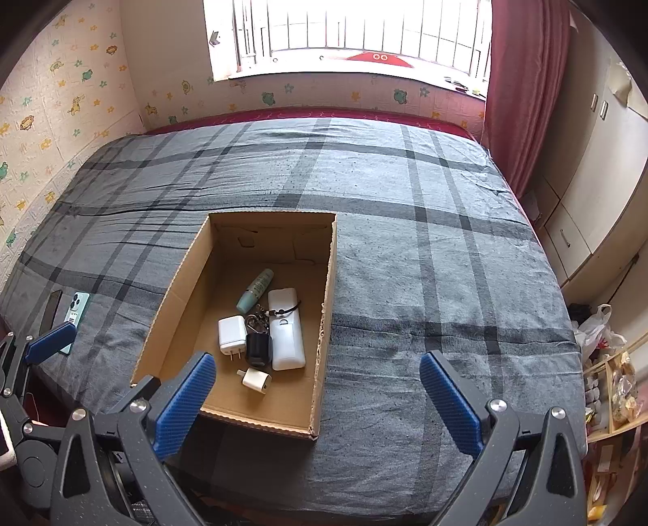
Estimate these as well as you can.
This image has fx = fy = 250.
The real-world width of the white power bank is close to 46 millimetres.
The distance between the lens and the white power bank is 354 millimetres.
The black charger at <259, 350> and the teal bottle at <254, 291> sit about 109 millimetres from each other.
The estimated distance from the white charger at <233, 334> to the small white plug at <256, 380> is 79 millimetres.
